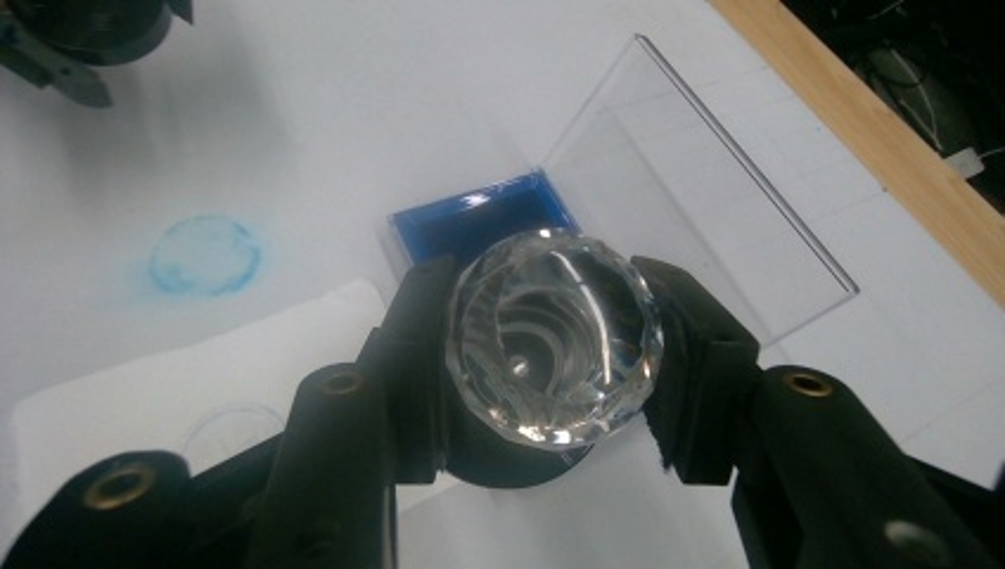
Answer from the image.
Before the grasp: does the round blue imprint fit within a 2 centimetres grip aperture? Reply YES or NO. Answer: NO
